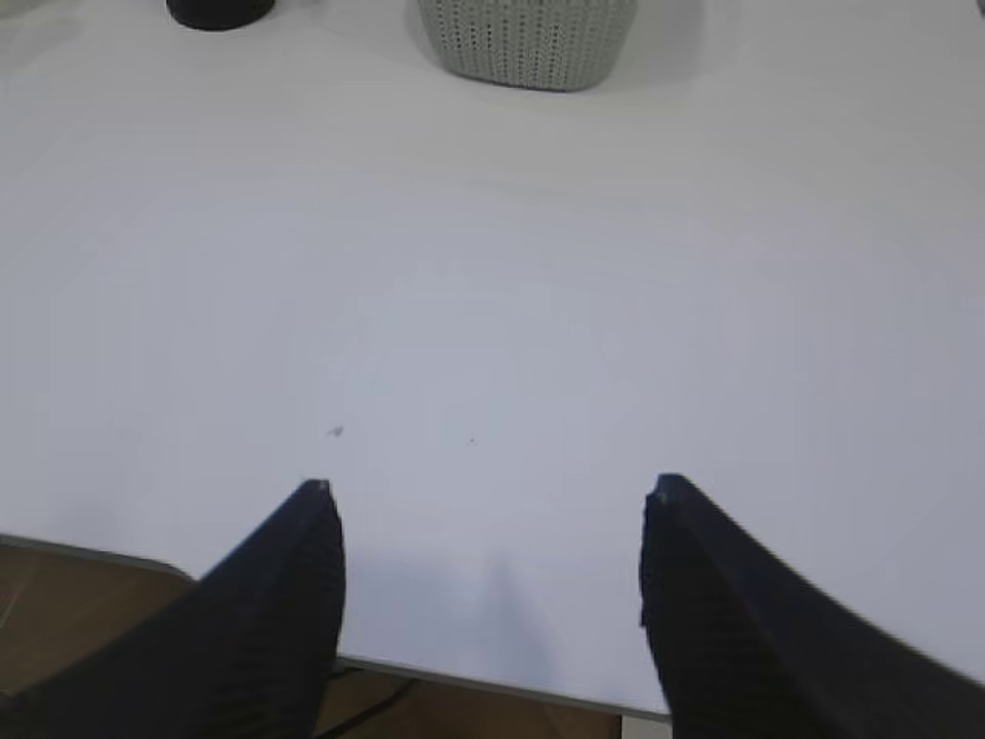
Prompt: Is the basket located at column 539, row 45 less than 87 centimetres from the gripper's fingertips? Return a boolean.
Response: True

